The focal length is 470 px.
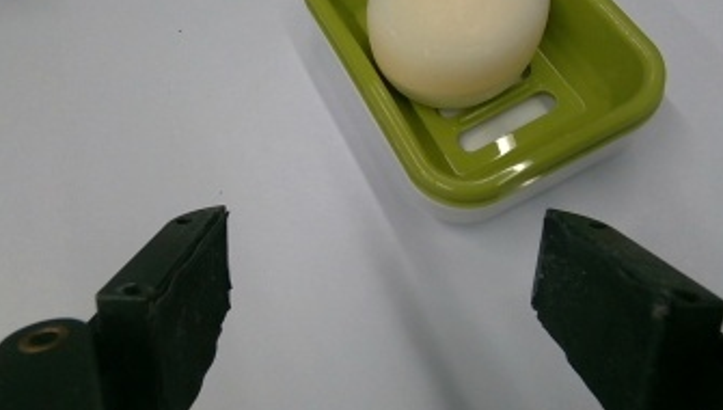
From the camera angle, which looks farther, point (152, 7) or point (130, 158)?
point (152, 7)

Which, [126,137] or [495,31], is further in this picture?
[126,137]

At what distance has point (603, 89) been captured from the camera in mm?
180

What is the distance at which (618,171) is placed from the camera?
0.603ft

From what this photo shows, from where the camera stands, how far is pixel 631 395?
7.3 cm

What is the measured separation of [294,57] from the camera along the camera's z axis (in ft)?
0.73

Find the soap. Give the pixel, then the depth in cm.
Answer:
(458, 16), 15.9 cm

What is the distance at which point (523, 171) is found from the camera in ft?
0.51

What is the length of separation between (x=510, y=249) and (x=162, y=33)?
0.662 feet

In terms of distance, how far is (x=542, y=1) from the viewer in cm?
16.5

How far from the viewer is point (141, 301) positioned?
6.1 cm

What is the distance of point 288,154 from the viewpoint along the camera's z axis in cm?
20.6

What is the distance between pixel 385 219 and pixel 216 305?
0.374 feet

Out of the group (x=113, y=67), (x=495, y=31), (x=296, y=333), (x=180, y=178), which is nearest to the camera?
(x=495, y=31)

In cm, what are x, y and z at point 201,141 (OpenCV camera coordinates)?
(-7.5, -3.0, 21.5)

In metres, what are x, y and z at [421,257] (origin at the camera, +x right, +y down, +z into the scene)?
(0.023, 0.020, 0.183)

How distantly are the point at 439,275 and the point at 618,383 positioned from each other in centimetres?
10.5

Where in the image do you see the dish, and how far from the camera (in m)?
[624, 80], 0.169 m
